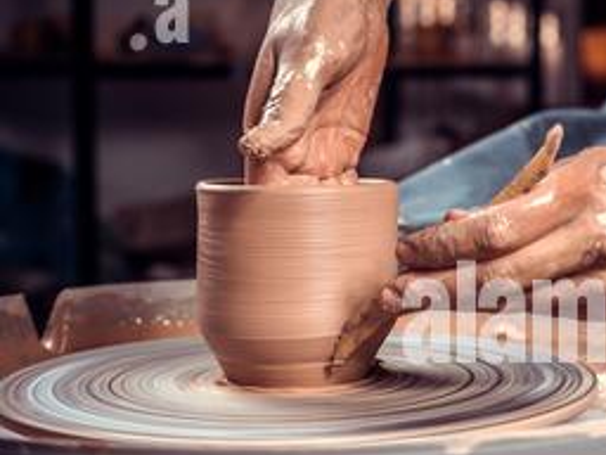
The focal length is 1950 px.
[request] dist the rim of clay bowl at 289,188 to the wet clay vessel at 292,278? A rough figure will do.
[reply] I'd say 45 millimetres.
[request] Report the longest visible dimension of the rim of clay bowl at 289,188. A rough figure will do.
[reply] 100 millimetres, roughly.
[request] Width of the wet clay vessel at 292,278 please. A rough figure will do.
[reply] Maybe 106 millimetres.
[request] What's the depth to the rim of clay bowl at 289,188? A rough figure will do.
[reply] Approximately 948 millimetres.
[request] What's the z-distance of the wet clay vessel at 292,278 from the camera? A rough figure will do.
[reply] Somewhere near 959 millimetres.
